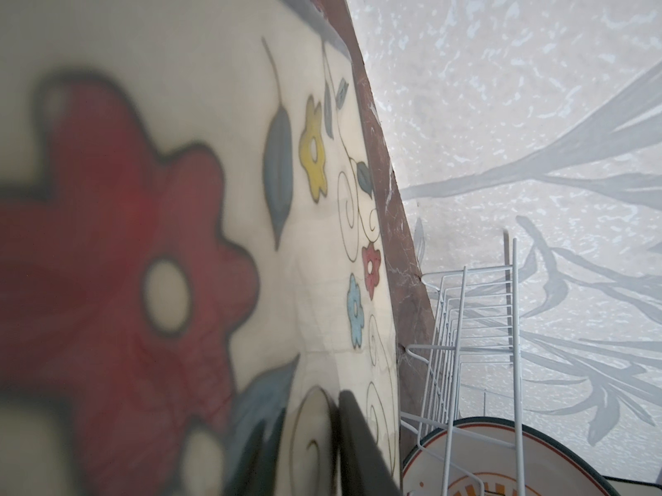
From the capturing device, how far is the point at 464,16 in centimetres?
26.6

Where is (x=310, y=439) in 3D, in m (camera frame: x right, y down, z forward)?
(-0.006, 0.045, 0.070)

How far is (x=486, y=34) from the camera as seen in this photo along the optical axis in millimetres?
270

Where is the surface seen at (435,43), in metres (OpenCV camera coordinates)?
(0.103, -0.191, 0.286)

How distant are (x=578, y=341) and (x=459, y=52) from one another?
1.515 ft

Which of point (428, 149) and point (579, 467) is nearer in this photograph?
point (579, 467)

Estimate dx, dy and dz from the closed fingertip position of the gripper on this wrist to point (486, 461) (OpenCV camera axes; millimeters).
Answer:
(142, 124, 161)

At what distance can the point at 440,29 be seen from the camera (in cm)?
27.8

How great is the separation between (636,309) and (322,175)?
51.5cm

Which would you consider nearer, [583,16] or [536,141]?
[583,16]

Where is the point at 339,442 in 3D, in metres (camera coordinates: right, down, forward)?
(0.002, 0.047, 0.072)

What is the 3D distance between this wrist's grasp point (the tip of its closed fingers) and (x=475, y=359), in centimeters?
61.8

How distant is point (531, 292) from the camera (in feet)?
1.467

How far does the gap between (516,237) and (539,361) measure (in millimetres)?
288

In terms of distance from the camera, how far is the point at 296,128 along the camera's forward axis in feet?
0.306

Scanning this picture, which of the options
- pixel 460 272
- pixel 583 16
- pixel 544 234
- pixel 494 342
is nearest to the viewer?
pixel 583 16

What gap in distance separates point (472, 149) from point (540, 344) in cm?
37.6

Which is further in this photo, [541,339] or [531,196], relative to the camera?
[541,339]

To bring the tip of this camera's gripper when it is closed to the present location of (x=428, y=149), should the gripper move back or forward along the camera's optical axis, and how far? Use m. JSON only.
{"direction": "forward", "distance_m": 0.262}

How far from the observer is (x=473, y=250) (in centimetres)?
43.1

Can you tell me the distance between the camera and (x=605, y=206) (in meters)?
0.335

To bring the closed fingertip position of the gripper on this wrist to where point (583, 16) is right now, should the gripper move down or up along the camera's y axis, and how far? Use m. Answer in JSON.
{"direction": "up", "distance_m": 0.228}

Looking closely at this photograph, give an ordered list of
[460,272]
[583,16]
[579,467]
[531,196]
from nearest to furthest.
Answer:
[579,467] → [583,16] → [531,196] → [460,272]

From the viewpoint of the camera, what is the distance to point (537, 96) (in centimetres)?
28.9

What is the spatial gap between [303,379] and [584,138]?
366mm

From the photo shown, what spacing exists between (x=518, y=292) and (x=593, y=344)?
0.165 m

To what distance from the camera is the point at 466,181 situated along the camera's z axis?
1.207ft
